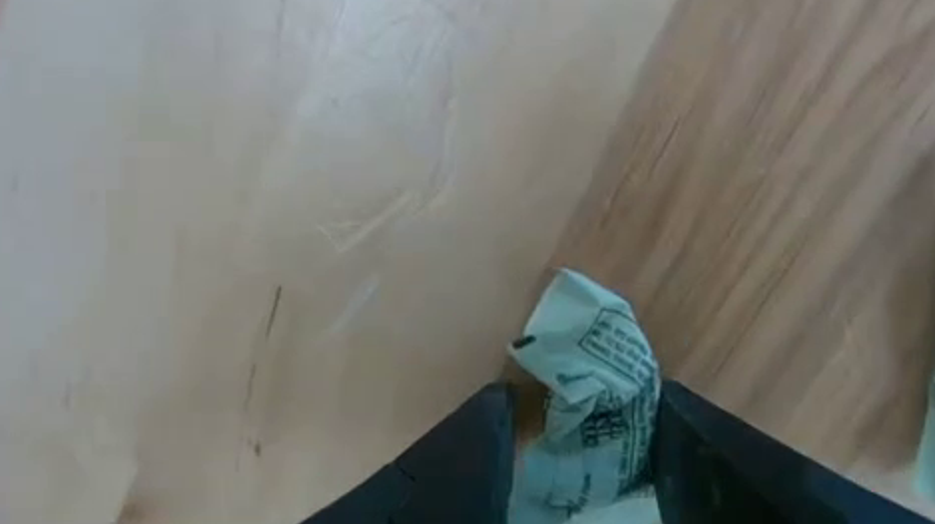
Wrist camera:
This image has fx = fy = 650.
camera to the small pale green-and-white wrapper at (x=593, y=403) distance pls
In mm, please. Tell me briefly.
Maybe 98 millimetres.
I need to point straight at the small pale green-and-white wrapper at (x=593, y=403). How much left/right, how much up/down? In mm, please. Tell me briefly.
Approximately 0 millimetres right and 7 millimetres up.
